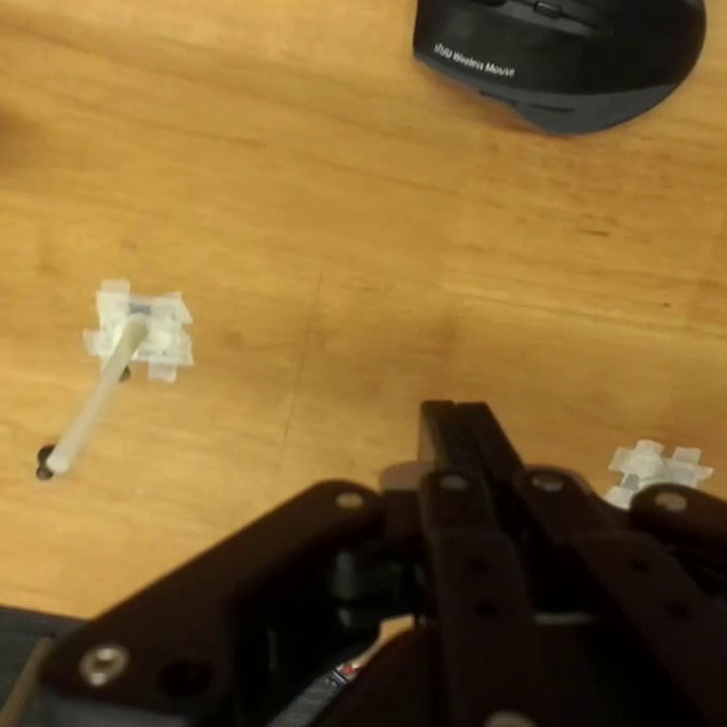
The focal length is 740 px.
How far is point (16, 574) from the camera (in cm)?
39.1
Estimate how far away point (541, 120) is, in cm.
26.8
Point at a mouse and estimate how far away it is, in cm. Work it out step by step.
Pixel: (582, 62)
Opposite edges: (428, 67), (693, 67)
Span in the image = 693 − 428 = 265 px
True span ≈ 9.7 cm
Depth = focal length × true span ÷ span in the image = 740 × 9.7 ÷ 265 = 27.1 cm
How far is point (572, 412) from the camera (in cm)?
34.5
